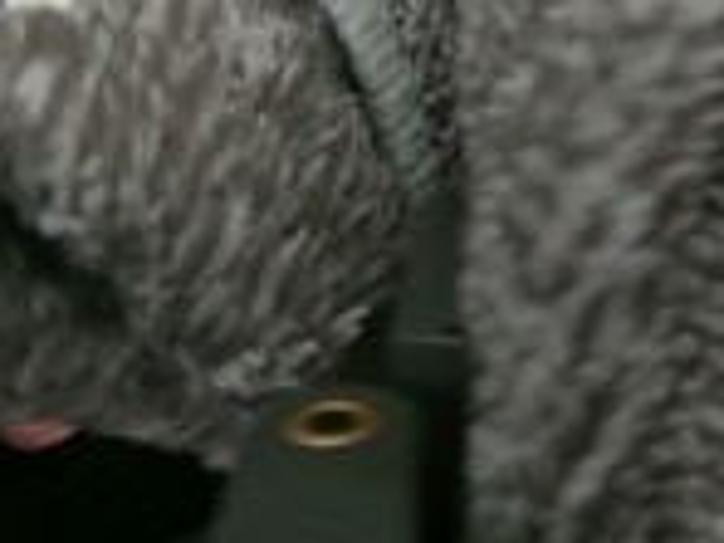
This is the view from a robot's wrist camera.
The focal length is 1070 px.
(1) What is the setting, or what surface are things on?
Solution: The view is too close and dark to make out the setting or a supporting surface.
(2) How far does the camera sit from the spot at pixel (535,163)? Roughly is fine. Say it as you would aloud.
Solution: Seven centimetres.
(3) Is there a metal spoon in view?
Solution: No, there is no metal spoon in view.
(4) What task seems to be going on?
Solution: It looks like some soft, fuzzy material is being handled up close, but the exact task isn't clear.
